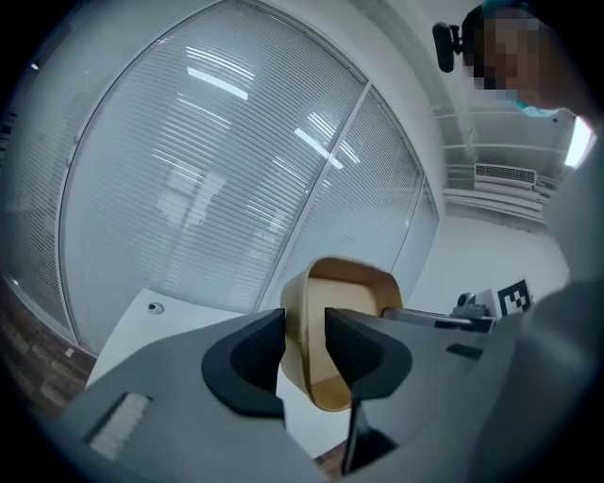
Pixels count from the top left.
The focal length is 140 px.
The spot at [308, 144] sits 57.5 centimetres from the camera.
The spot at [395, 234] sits 108.0 centimetres from the camera.
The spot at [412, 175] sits 105.8 centimetres from the camera.
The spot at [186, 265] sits 46.5 centimetres from the camera.
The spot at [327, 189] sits 68.2 centimetres from the camera.
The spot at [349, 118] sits 60.6 centimetres from the camera.
